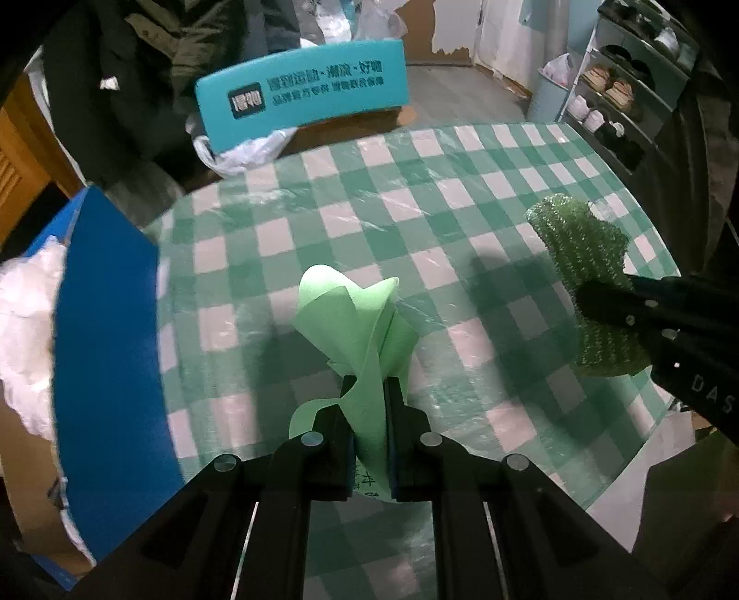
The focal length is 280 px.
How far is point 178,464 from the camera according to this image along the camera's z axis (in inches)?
6.13

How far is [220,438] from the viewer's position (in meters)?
0.160

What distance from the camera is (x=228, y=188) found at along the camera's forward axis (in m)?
0.235

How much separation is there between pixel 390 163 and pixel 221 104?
29.3 centimetres

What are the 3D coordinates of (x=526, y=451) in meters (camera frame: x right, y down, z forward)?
(0.114, 0.102, 0.163)

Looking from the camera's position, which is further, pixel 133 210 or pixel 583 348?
pixel 133 210

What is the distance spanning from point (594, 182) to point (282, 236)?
0.403 metres

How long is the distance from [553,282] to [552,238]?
0.124m

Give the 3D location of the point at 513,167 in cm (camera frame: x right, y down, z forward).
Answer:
(17.3, -17.0, 27.4)

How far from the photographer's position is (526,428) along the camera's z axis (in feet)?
0.566

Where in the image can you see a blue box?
(110, 332)

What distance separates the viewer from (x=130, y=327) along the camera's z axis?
0.157 metres

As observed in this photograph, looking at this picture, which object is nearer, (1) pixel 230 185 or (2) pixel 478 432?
(2) pixel 478 432

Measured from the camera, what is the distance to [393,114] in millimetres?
434

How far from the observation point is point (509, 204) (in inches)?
10.12

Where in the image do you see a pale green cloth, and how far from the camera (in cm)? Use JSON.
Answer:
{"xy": [365, 323], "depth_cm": 12.5}

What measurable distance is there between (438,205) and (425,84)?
1289 mm

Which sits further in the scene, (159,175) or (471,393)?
(159,175)

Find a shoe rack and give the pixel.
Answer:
(619, 96)

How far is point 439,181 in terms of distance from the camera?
25.9 centimetres
